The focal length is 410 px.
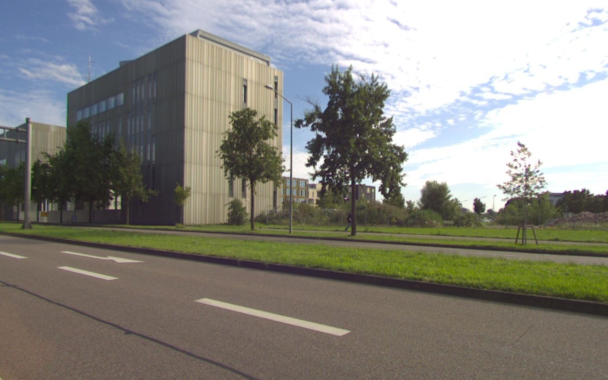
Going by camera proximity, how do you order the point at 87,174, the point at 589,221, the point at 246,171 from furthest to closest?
the point at 589,221 → the point at 87,174 → the point at 246,171

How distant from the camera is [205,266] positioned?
425 inches

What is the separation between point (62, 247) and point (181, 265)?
880 cm

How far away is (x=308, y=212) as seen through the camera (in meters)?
66.4

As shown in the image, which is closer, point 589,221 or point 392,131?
point 392,131

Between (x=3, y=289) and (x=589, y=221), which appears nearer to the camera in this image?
(x=3, y=289)

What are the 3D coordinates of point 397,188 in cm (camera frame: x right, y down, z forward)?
(559, -6, 2486)

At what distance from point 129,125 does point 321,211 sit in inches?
1276

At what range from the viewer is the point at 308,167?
29.5 metres

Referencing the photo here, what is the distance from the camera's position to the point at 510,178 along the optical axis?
69.3 ft

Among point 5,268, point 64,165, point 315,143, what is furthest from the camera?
point 64,165

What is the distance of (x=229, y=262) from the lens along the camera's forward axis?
35.2 ft

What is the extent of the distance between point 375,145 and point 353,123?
2565 mm

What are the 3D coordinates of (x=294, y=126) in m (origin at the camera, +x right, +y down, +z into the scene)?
(-0.65, -4.21, 28.49)

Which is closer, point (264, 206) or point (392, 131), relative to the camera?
point (392, 131)

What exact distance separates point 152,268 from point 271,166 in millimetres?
21359

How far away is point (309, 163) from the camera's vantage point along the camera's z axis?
29.6 meters

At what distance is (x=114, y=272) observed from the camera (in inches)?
389

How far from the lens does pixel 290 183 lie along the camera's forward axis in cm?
3041

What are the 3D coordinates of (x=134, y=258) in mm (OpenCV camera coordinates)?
(-5291, 2066, 12724)

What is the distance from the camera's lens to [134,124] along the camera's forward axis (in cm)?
5952

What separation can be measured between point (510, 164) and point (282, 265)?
1549 cm

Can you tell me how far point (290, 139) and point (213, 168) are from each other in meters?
26.4
